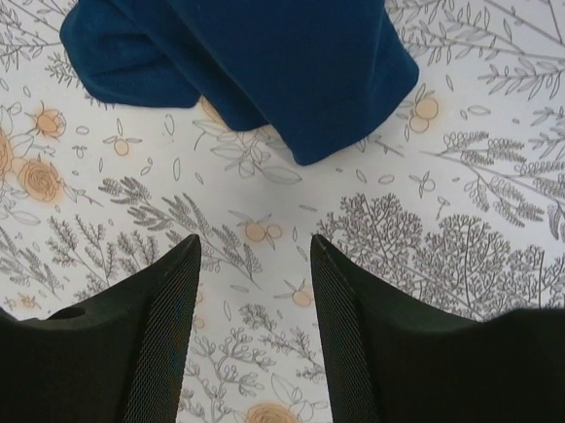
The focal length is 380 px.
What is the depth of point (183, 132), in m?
0.20
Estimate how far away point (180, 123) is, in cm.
20.3
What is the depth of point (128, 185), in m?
0.22
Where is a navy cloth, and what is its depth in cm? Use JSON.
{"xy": [287, 41], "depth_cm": 12.5}
